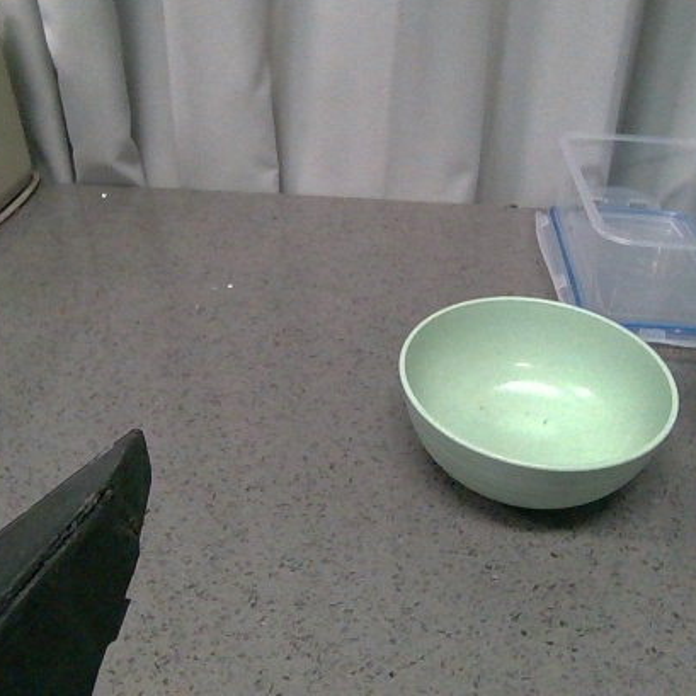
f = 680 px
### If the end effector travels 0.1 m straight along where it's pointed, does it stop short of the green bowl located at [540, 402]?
yes

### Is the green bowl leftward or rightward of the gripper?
right

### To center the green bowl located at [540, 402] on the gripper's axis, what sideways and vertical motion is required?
right: 0.096 m and down: 0.179 m

